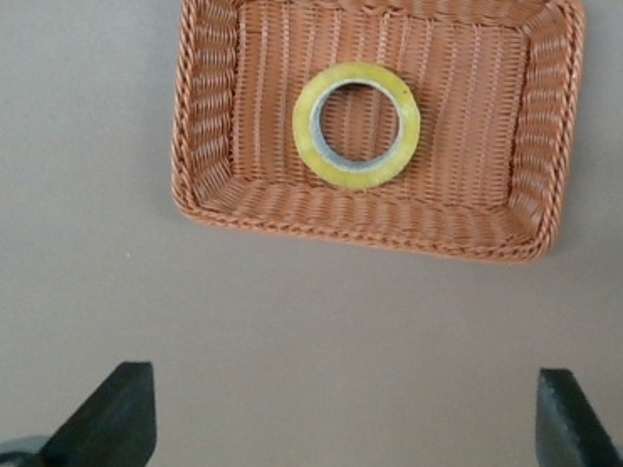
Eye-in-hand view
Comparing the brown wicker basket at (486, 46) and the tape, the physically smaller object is the tape.
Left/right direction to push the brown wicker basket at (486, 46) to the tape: left.
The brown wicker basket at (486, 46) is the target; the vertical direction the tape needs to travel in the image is up.
